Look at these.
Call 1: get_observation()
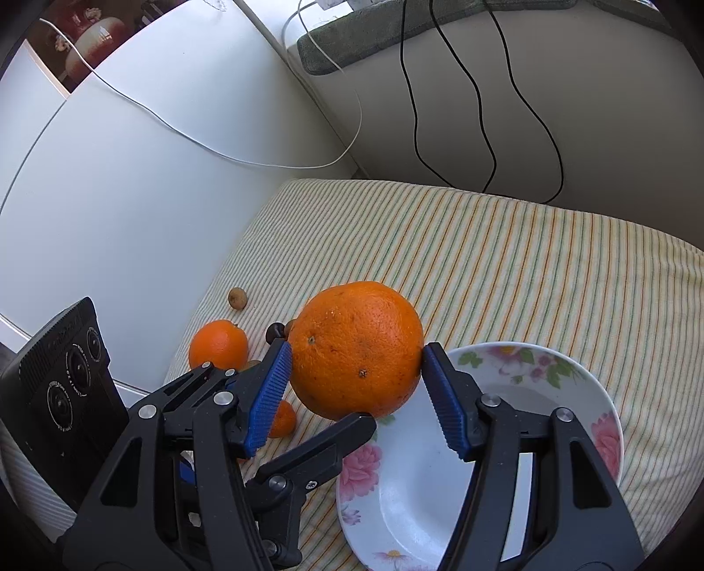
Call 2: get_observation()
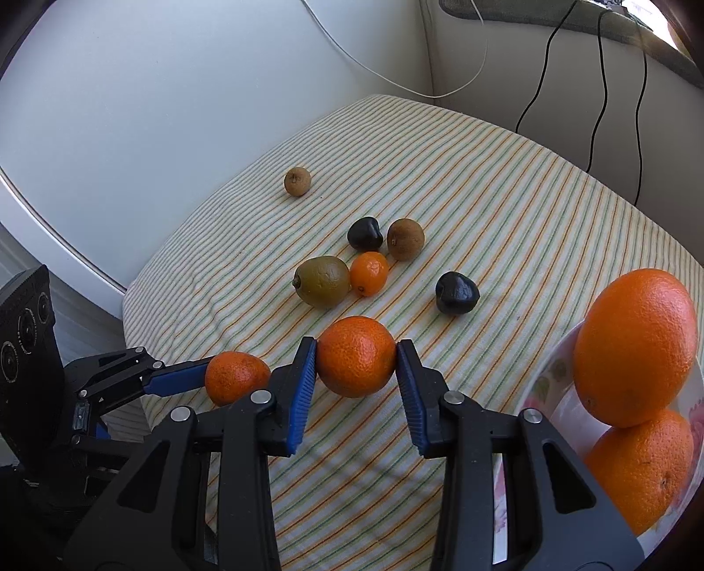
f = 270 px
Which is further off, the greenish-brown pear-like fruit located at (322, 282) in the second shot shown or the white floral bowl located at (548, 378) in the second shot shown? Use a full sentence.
Of the greenish-brown pear-like fruit located at (322, 282) in the second shot shown and the white floral bowl located at (548, 378) in the second shot shown, the one farther from the camera is the greenish-brown pear-like fruit.

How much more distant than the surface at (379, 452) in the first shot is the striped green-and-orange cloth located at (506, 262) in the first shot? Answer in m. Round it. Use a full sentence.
Measured from the camera, the striped green-and-orange cloth located at (506, 262) in the first shot sits behind the surface at (379, 452) in the first shot by 0.04 metres.

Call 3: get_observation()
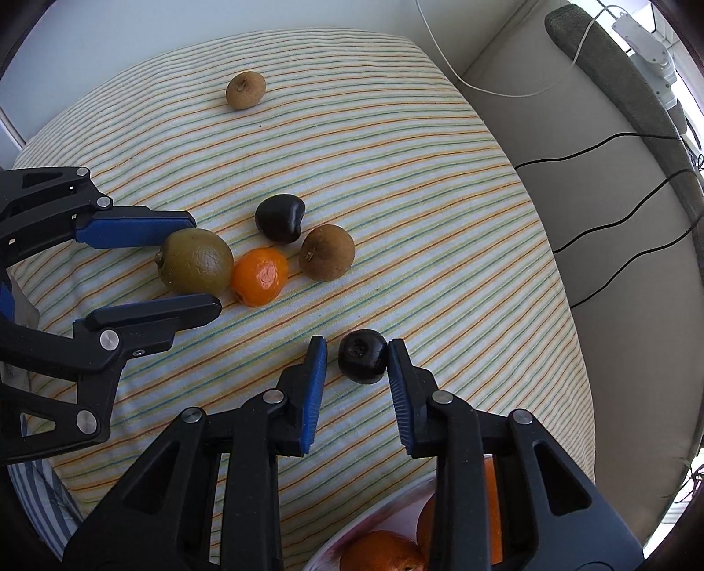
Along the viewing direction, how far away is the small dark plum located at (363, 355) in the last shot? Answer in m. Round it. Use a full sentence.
Measured from the camera, the small dark plum located at (363, 355) in the last shot is 0.11 metres away.

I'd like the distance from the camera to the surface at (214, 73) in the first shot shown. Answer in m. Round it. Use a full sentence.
Looking through the camera, the surface at (214, 73) in the first shot shown is about 0.29 metres away.

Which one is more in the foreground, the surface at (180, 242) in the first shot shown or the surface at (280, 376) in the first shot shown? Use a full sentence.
Between the surface at (180, 242) in the first shot shown and the surface at (280, 376) in the first shot shown, the one closer to the camera is the surface at (280, 376) in the first shot shown.

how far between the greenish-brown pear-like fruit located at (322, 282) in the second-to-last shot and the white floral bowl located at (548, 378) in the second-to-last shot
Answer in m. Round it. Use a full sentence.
A string stretched from the greenish-brown pear-like fruit located at (322, 282) in the second-to-last shot to the white floral bowl located at (548, 378) in the second-to-last shot would measure 0.13 metres.

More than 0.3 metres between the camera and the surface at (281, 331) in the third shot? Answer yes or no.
No.

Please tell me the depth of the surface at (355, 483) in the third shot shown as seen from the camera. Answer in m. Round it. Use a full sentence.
Relative to the camera, the surface at (355, 483) in the third shot shown sits at a depth of 0.11 metres.

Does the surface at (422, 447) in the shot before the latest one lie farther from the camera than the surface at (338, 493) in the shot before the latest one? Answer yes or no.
No.

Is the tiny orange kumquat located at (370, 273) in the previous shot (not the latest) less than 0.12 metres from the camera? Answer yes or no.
No.

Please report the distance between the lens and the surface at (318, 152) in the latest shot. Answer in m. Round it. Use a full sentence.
Seen from the camera, the surface at (318, 152) in the latest shot lies at a depth of 0.15 metres.

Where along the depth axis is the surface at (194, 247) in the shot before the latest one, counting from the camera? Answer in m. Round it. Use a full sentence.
The surface at (194, 247) in the shot before the latest one sits 0.24 metres from the camera.

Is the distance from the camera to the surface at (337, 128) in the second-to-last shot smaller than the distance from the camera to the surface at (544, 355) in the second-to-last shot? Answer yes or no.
No.

